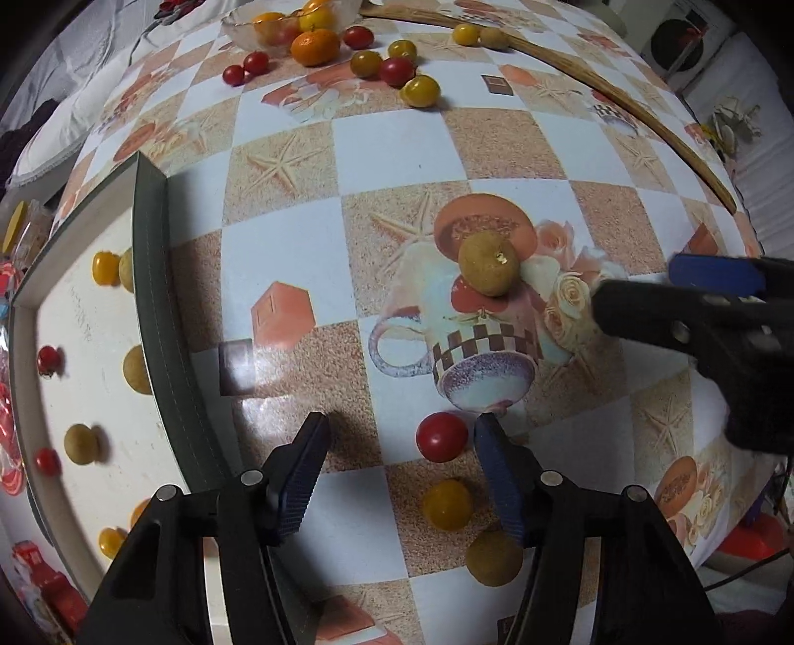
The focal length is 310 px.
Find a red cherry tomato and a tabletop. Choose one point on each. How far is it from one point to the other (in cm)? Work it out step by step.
Red cherry tomato: pixel (441, 437), depth ≈ 11.1 cm
Tabletop: pixel (397, 148), depth ≈ 14.5 cm
Gap in the image plane ≈ 14.2 cm
Depth gap = 14.5 - 11.1 = 3.4 cm
Straight-line distance = √(gap in the image plane² + depth gap²) = √(14.2² + 3.4²) = 14.6 cm
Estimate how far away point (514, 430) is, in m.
0.126
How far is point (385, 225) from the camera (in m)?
0.138
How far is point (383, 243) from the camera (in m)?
0.136
